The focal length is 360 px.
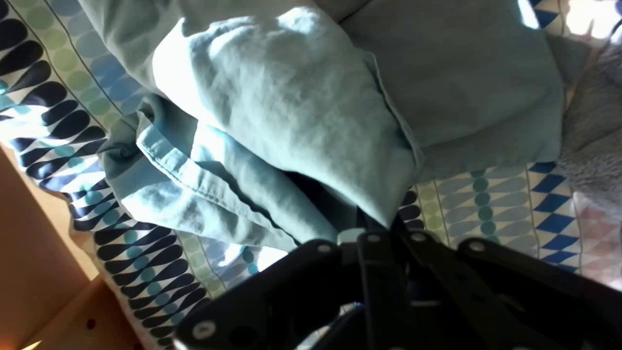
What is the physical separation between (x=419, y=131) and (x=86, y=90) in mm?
308

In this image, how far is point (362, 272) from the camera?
10.1 cm

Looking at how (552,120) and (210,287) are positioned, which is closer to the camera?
(552,120)

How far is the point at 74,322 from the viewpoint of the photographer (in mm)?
421

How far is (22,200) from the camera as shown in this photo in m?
0.43

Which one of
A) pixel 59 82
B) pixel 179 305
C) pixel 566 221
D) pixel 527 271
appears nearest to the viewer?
pixel 527 271

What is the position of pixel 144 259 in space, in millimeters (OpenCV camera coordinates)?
(-205, 99, 431)

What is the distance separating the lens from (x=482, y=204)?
41.7cm

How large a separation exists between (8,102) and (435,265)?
1.185 feet

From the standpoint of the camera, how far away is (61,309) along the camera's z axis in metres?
0.43

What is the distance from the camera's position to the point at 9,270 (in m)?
0.40

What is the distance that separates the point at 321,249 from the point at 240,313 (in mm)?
36

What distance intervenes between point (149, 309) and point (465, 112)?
44.3 centimetres

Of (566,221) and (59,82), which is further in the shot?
(566,221)

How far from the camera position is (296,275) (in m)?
0.10

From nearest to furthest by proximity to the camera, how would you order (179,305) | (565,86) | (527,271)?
(527,271), (565,86), (179,305)

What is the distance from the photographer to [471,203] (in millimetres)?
418

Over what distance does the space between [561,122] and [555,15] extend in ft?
0.34

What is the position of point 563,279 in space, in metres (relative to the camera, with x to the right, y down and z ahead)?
(0.072, 0.029, 0.102)

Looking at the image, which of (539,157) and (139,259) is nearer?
(539,157)

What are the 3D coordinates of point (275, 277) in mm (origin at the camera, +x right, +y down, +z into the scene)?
(-11, 29, 104)

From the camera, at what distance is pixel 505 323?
78 millimetres

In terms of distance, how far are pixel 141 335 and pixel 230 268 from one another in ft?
0.51
